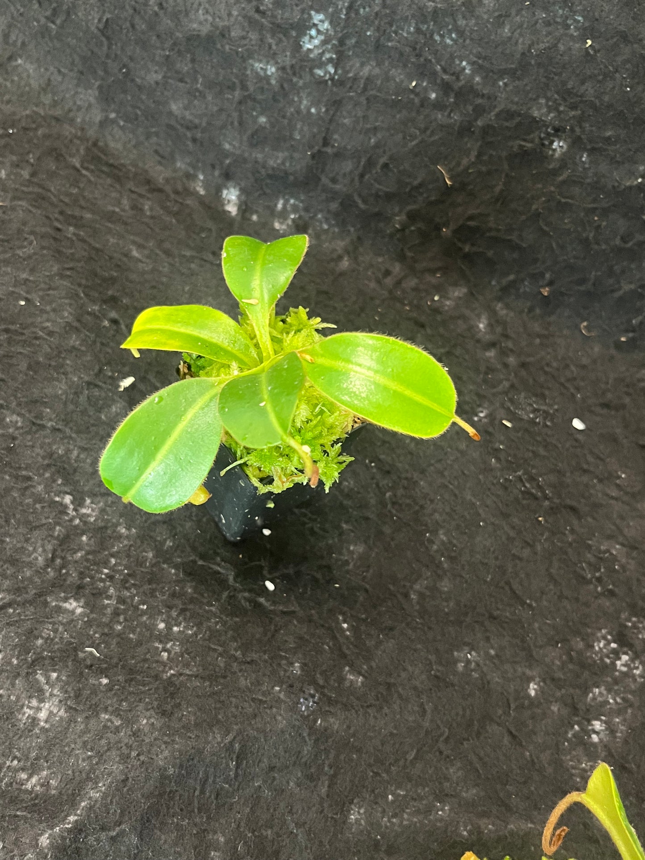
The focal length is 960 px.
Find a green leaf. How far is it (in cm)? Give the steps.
Location: (384, 382)
Edges: (305, 349), (473, 432)
Apparent size = √((473 - 305)² + (432 - 349)²) = 187 px
Physical size ≈ 6.9 cm
Distance = focal length × physical size / apparent size = 960 × 6.9 / 187 = 35.4 cm
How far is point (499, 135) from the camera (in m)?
0.52
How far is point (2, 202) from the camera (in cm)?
50.3
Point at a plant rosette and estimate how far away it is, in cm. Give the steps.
Location: (264, 393)
Edges: (112, 437), (432, 357)
Apparent size = √((432 - 112)² + (437 - 357)²) = 330 px
Physical size ≈ 12.4 cm
Distance = focal length × physical size / apparent size = 960 × 12.4 / 330 = 36.1 cm
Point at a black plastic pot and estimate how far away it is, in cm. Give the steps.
Location: (247, 499)
Edges: (207, 509), (364, 425)
Apparent size = √((364 - 207)² + (509 - 425)²) = 178 px
Physical size ≈ 8.2 cm
Distance = focal length × physical size / apparent size = 960 × 8.2 / 178 = 44.2 cm
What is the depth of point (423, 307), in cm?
53.5
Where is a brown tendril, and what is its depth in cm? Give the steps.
Location: (553, 820)
Edges: (544, 853), (572, 791)
Apparent size = √((572 - 544)² + (853 - 791)²) = 68 px
Physical size ≈ 2.7 cm
Distance = focal length × physical size / apparent size = 960 × 2.7 / 68 = 38.1 cm
